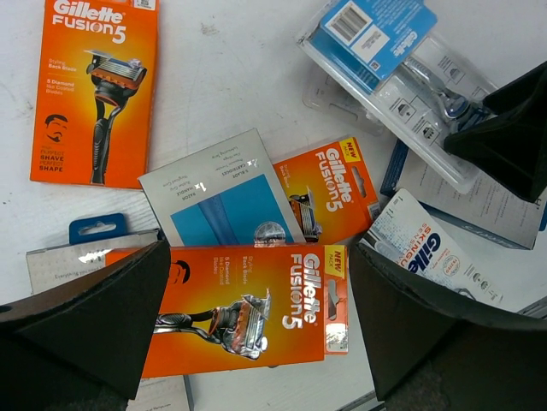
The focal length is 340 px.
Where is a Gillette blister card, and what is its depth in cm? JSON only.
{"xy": [244, 307], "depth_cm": 27.3}
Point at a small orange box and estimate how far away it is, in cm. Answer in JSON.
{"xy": [99, 43], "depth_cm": 31.3}
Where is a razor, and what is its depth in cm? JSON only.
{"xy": [116, 79], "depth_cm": 31.5}
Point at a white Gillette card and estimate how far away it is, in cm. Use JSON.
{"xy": [405, 235], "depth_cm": 35.5}
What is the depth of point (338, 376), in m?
0.372
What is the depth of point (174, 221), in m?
0.287
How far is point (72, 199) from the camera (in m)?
0.327
